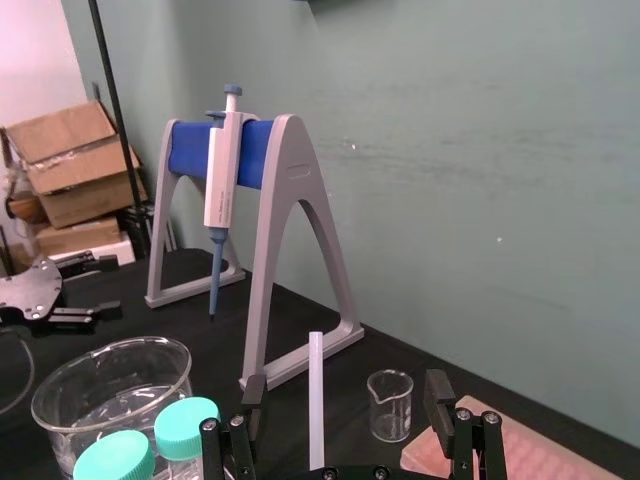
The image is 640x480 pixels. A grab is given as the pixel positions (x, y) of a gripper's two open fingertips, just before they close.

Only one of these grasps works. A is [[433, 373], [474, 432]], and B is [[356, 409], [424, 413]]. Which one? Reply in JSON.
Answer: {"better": "B", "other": "misses"}

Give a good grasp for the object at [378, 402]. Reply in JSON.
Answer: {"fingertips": [[356, 409], [425, 413]]}

